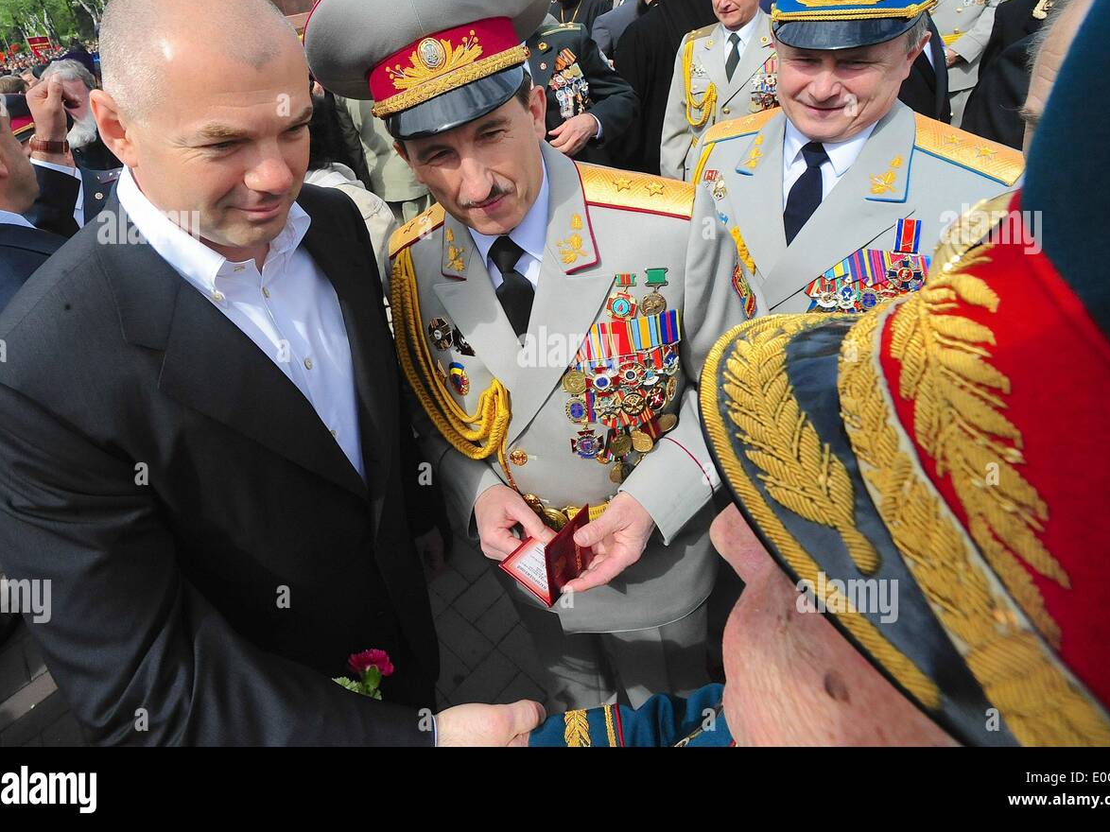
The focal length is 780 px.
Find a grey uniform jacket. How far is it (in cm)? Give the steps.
Location: (538, 369)
Edge pixels: (545, 147), (649, 627)
Size in the image = sqrt((649 - 545)**2 + (627 - 147)**2) = 491 px
Real size ~ 57.3 cm
Distance = focal length * real size / size in the image = 780 * 57.3 / 491 = 91.0 cm
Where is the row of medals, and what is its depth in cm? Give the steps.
Location: (622, 393)
Edge pixels: (610, 476), (657, 285)
Size in the image = sqrt((657 - 610)**2 + (476 - 285)**2) = 197 px
Real size ~ 23.3 cm
Distance = focal length * real size / size in the image = 780 * 23.3 / 197 = 92.3 cm
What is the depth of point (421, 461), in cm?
105.8
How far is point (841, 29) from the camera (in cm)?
94.9
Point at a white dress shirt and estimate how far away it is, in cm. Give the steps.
Location: (271, 309)
Edge pixels: (126, 166), (362, 475)
Size in the image = sqrt((362 - 126)**2 + (475 - 166)**2) = 389 px
Real size ~ 40.0 cm
Distance = focal length * real size / size in the image = 780 * 40.0 / 389 = 80.2 cm
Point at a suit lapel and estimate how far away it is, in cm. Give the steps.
Location: (363, 353)
Edge pixels: (323, 217), (378, 525)
Size in the image = sqrt((378 - 323)**2 + (525 - 217)**2) = 313 px
Real size ~ 34.2 cm
Distance = focal length * real size / size in the image = 780 * 34.2 / 313 = 85.2 cm
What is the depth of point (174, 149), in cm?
65.8
